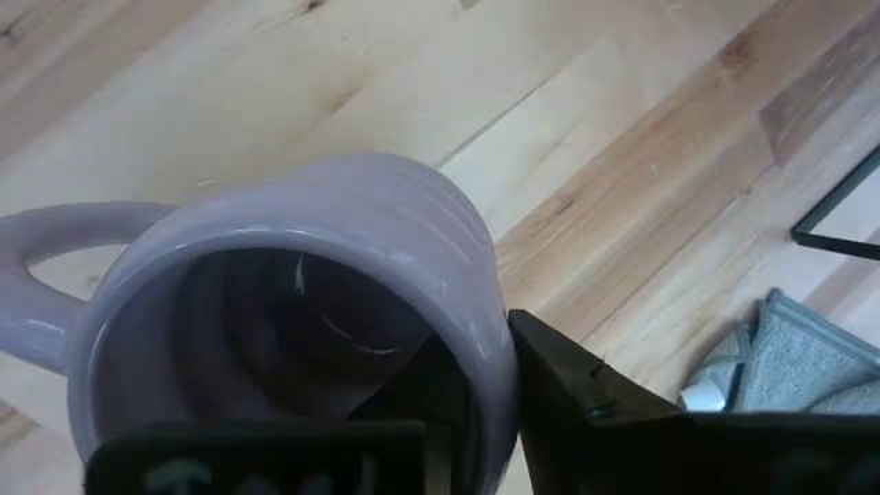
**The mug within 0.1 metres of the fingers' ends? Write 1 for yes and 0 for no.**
1

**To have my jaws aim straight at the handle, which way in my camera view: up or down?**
up

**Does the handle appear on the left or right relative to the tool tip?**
left

